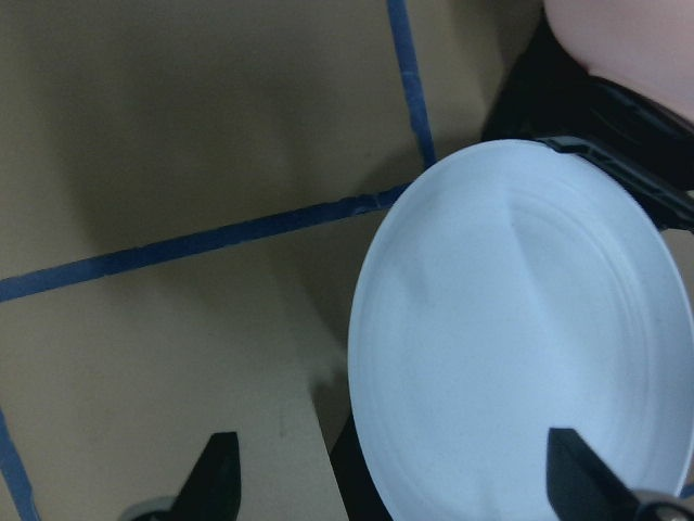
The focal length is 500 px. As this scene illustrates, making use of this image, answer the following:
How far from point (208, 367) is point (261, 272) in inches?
2.14

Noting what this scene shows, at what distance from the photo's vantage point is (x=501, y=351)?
253 millimetres

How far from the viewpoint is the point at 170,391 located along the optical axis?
24.9 cm

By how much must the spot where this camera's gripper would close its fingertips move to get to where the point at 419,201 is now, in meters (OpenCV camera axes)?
(0.017, -0.084, 0.056)

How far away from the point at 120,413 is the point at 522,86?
257 mm

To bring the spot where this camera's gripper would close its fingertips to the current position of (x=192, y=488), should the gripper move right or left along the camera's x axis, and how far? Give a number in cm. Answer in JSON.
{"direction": "left", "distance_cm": 4.9}

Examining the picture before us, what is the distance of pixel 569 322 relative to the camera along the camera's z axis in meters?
0.26

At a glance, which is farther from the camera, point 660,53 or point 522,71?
point 522,71

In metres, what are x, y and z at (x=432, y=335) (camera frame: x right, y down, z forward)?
(0.039, 0.035, 0.241)

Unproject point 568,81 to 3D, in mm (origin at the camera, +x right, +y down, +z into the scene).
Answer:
(104, -86, 238)

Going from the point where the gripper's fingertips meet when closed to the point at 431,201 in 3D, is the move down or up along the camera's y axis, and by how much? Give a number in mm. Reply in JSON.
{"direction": "up", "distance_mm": 85}

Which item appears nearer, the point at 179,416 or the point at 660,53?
the point at 660,53

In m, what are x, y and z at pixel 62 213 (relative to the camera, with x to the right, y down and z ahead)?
(-0.131, -0.022, 0.229)

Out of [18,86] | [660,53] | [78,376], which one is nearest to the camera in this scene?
[660,53]

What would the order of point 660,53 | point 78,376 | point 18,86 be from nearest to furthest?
point 660,53, point 18,86, point 78,376

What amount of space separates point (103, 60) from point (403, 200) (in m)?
0.15

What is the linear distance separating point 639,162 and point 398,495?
0.18 meters

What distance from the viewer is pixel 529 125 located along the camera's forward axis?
0.25 m

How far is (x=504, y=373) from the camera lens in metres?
0.25

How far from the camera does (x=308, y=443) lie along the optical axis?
26.8 centimetres

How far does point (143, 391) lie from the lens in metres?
0.25

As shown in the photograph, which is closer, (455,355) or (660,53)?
(660,53)

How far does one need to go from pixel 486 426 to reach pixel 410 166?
136 mm

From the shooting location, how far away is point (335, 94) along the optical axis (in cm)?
24.8

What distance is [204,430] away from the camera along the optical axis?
0.838 ft

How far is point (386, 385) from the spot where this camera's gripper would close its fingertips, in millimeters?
67

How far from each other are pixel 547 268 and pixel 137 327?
205 mm
